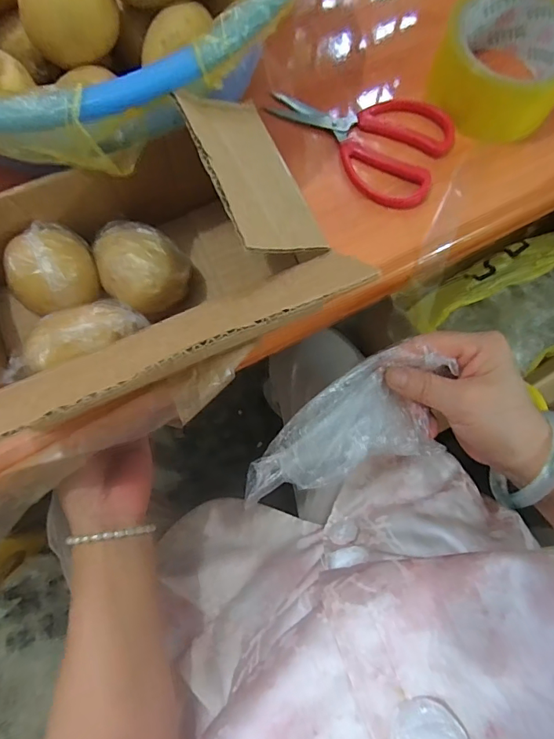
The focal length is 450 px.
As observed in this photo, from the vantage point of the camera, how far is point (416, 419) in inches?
11.90

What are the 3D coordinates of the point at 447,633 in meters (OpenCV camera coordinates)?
(0.077, 0.121, 0.199)

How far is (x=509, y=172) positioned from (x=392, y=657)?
0.35m

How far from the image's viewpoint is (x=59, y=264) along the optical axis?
10.78 inches

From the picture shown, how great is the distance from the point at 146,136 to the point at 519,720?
13.12 inches

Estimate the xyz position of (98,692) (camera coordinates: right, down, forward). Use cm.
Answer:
(-11.6, 20.9, 27.9)

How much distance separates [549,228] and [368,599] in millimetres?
590

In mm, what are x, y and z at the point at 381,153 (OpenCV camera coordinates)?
(79, -162, 355)

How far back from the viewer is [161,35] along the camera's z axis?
271mm

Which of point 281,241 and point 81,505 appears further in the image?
point 81,505

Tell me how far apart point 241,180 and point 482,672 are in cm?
25.8

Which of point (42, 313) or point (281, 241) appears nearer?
point (281, 241)

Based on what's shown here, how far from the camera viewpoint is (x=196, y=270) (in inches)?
12.72

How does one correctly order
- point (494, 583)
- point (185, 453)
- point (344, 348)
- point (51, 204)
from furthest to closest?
point (185, 453), point (344, 348), point (51, 204), point (494, 583)

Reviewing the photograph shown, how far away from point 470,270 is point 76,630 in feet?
1.75

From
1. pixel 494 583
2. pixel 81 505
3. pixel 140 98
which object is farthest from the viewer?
pixel 81 505

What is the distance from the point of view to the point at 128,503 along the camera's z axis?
1.166 ft

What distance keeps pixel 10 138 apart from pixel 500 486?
1.215ft

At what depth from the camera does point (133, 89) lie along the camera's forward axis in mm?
239

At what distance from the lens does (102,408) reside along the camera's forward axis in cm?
29.6

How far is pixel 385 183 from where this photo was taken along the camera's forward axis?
0.35 meters

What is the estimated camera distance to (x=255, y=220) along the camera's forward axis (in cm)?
23.3
